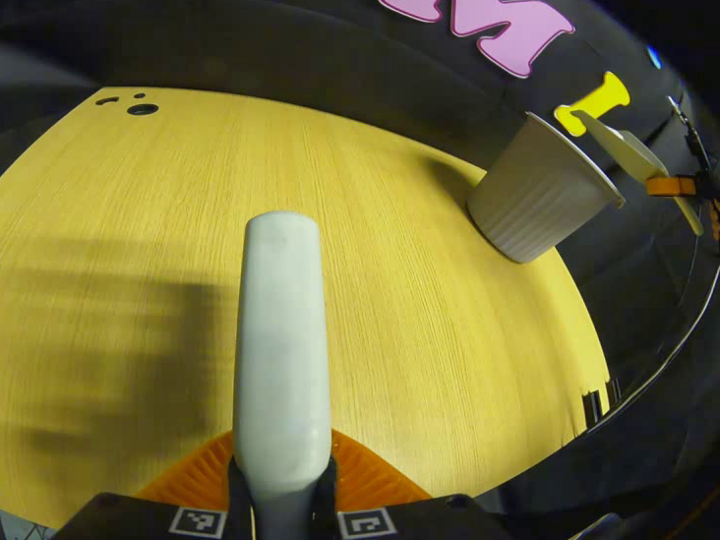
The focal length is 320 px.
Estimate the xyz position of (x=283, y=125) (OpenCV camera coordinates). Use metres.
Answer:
(-0.121, -0.301, 0.506)

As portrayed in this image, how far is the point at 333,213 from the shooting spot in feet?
1.29

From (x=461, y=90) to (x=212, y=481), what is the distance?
0.77 metres

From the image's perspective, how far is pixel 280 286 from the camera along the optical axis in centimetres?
12.8

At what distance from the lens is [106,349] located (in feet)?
0.57

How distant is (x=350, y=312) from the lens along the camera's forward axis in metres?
0.31

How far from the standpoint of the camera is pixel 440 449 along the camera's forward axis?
25.2 cm

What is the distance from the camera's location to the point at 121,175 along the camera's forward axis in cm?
28.3

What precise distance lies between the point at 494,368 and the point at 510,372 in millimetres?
34

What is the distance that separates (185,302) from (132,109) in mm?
457

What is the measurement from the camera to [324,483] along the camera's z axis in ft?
0.28

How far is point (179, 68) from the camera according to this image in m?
0.43

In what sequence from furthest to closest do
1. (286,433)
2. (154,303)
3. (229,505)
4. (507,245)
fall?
(507,245) → (154,303) → (286,433) → (229,505)

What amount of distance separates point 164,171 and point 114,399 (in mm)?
307

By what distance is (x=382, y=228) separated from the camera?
1.359 feet

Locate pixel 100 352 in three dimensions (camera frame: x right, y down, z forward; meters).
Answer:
(-0.192, 0.071, 0.170)

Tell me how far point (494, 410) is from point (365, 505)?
29.9 centimetres

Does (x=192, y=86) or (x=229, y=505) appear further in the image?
(x=192, y=86)

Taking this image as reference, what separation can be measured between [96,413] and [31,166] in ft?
1.26

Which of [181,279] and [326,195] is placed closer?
[181,279]

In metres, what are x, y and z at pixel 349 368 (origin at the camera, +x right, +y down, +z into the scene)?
(-0.006, 0.098, 0.266)

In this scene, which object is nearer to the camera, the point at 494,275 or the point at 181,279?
the point at 181,279

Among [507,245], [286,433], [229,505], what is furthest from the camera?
[507,245]
